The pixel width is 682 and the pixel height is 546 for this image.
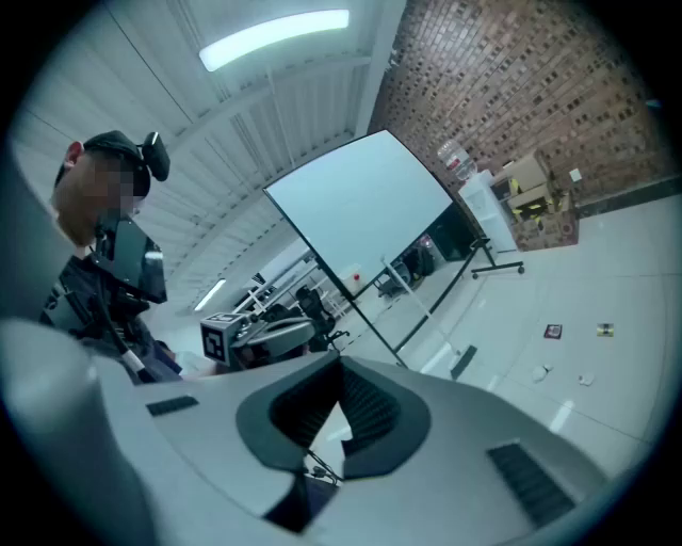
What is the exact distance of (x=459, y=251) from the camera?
1.838 m

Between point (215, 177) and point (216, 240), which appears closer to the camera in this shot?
point (215, 177)

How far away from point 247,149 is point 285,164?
83.9 centimetres

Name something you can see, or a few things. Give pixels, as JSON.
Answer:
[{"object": "trash", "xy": [553, 333]}]

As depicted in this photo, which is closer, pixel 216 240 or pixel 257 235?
pixel 216 240

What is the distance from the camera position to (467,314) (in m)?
1.133

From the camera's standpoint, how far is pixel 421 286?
88.86 inches

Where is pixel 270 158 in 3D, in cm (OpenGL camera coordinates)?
(-104.5, 170.8, -206.8)

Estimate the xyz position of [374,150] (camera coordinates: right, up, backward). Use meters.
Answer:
(0.288, 0.941, -1.087)

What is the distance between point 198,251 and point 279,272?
1614 mm

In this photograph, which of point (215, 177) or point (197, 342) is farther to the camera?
point (197, 342)

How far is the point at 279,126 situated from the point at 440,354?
10.037 ft

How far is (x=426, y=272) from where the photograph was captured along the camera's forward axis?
2.372 m

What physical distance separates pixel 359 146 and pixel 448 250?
185.0 cm

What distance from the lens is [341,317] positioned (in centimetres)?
374.7

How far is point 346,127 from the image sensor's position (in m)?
2.428

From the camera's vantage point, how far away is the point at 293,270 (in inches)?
132.54

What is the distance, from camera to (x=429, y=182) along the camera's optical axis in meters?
1.127
